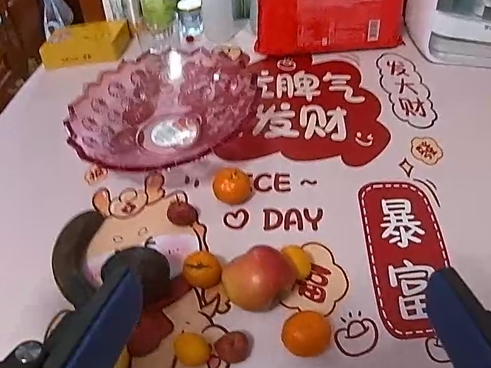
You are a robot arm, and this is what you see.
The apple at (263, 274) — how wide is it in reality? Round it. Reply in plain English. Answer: The span of the apple at (263, 274) from edge to edge is 7 cm.
